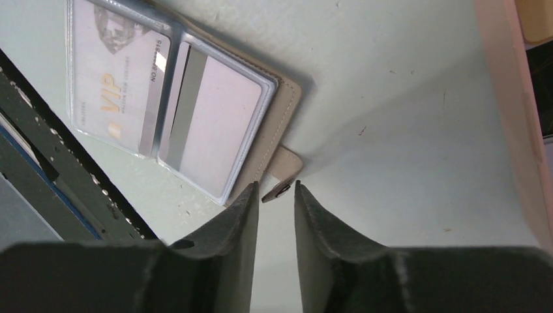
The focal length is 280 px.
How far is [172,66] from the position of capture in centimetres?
15.8

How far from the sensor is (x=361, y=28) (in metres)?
0.131

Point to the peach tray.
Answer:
(512, 97)

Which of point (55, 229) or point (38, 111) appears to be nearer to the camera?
point (38, 111)

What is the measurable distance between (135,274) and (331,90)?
0.438ft

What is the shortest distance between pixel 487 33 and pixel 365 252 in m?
0.109

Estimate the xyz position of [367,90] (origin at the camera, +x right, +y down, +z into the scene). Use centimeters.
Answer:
(4.5, -3.3, 14.2)

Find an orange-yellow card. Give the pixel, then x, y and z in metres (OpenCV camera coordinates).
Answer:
[538,19], at (0.082, -0.043, 0.089)

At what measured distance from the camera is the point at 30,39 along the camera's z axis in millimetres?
206

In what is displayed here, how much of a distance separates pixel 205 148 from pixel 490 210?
16.3 centimetres

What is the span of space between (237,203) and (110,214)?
0.703 ft

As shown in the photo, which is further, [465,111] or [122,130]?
[122,130]

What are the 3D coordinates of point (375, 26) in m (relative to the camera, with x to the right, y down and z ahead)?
(0.044, -0.060, 0.129)

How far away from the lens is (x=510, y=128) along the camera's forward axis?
124 mm

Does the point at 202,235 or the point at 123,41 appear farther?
the point at 123,41

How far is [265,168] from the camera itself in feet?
0.581

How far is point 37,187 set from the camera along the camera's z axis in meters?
0.282

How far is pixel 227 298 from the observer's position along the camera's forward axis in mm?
62

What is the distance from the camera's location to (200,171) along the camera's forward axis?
0.610 feet
